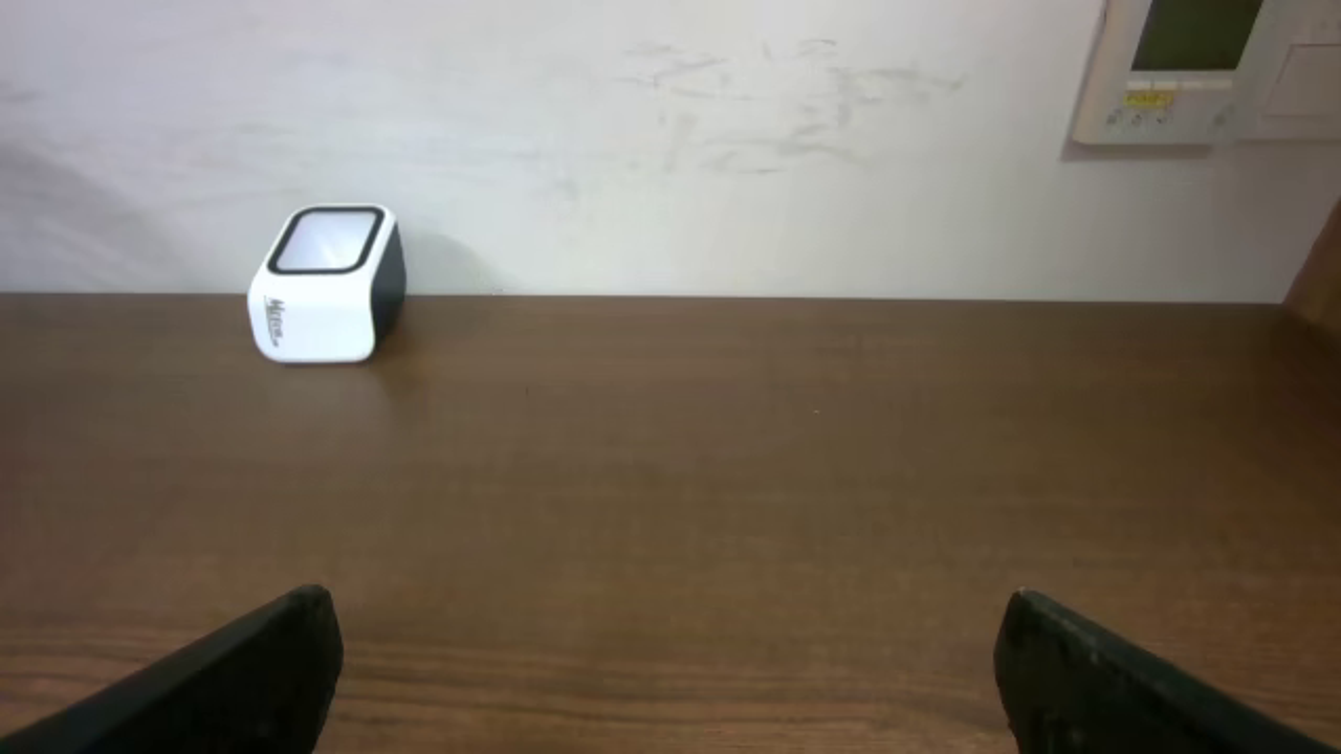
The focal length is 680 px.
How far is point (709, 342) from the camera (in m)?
0.548
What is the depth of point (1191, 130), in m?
0.536
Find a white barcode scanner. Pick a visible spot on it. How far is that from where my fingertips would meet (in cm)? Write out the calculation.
Where the fingertips would meet: pixel (662, 624), depth ≈ 9.5 cm
White barcode scanner: pixel (327, 283), depth ≈ 49.1 cm
Forward = object depth - fingertip depth = 49.1 - 9.5 = 39.6 cm
Right of the fingertips ≈ -24.4 cm
Down from the fingertips ≈ -10.1 cm
Straight-line distance = sqrt(forward^2 + right^2 + down^2) = sqrt(39.6^2 + (-24.4)^2 + (-10.1)^2) = 47.6 cm
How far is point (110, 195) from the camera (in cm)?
60.3
